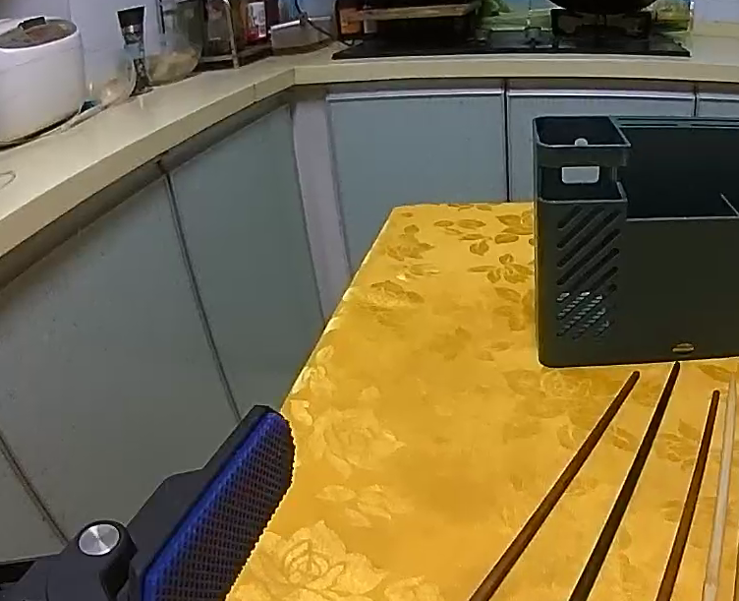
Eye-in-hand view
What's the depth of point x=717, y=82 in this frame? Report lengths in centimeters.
Point x=717, y=82 sits about 93.4 centimeters away.

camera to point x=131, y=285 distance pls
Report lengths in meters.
Depth: 0.791 meters.

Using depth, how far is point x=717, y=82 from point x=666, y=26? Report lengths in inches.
That's roughly 21.6 inches.

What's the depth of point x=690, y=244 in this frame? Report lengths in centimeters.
About 33.5 centimeters.

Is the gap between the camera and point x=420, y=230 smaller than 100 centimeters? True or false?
true

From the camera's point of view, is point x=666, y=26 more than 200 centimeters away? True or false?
false

